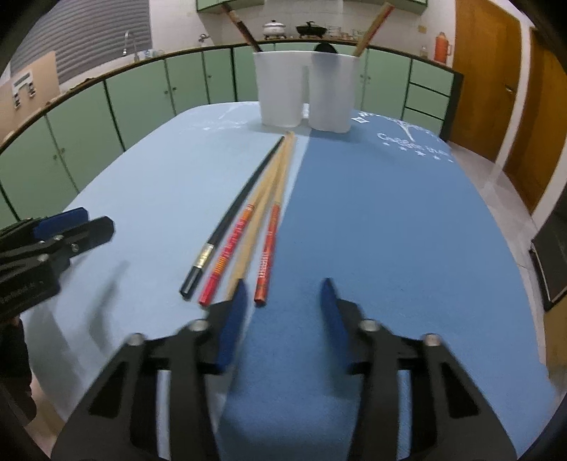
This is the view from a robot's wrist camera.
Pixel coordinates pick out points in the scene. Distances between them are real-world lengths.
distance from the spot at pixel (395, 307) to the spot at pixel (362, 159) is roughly 18 cm
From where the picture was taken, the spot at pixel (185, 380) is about 5 cm away.
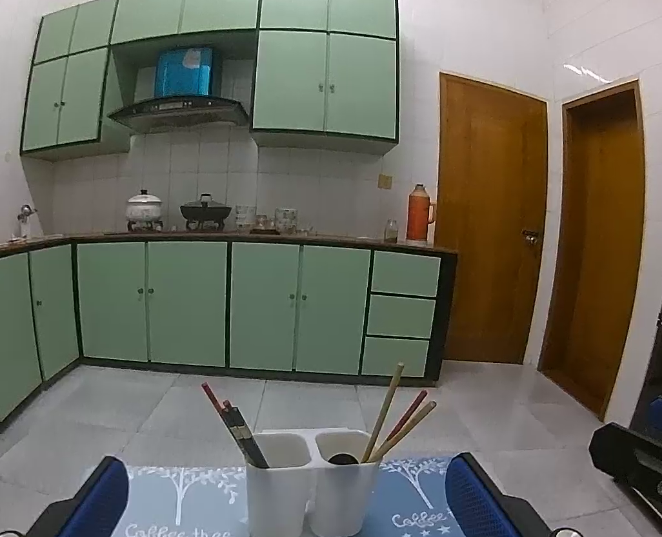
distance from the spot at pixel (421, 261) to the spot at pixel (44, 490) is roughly 200 cm
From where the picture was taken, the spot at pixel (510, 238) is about 267 cm away.
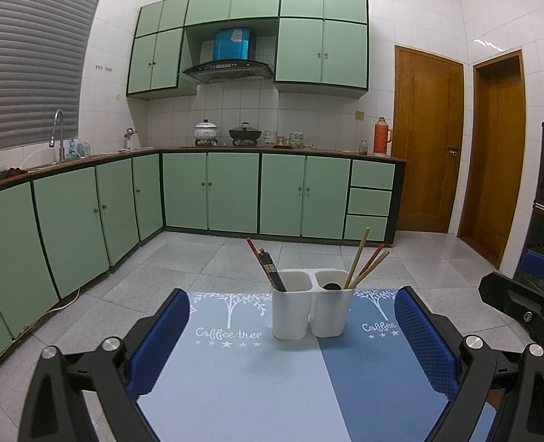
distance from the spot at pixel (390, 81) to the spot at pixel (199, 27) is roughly 198 cm
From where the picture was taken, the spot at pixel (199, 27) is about 184 cm away.
